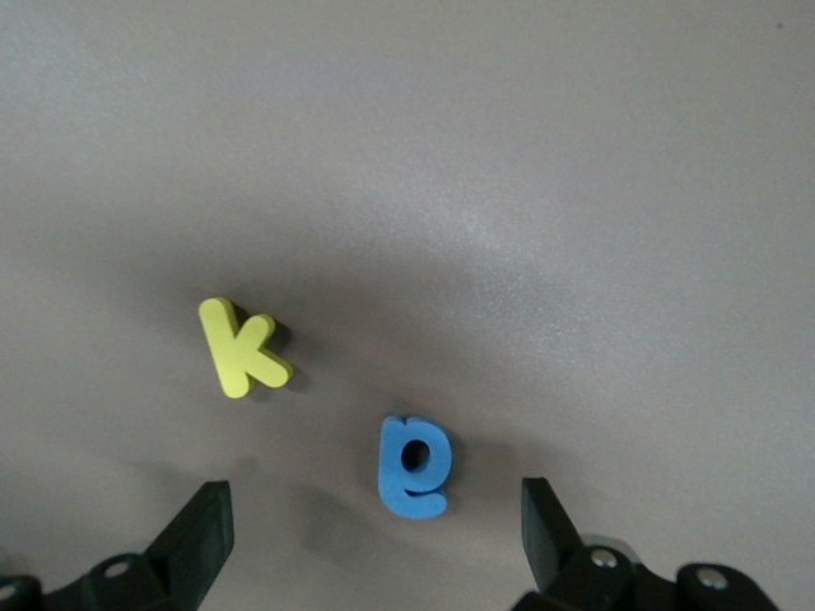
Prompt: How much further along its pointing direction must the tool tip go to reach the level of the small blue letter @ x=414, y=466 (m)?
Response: 0.005 metres or so.

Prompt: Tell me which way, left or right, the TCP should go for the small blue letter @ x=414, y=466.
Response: I'd say right.

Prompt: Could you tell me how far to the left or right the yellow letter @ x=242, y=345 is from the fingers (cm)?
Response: Roughly 4.3 centimetres to the left for the yellow letter @ x=242, y=345.

